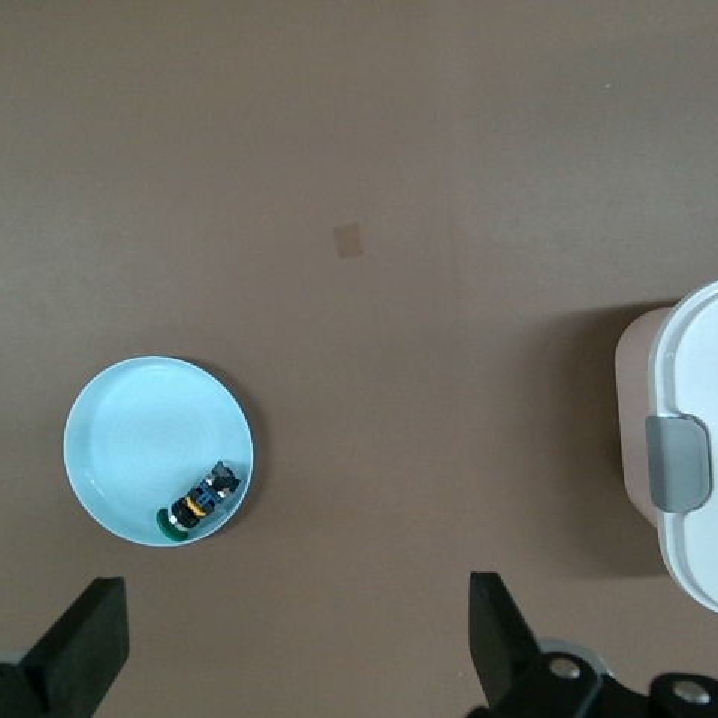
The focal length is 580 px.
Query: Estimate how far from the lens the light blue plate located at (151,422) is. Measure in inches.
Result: Roughly 22.1 inches
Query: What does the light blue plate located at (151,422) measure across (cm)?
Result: Roughly 18.3 centimeters
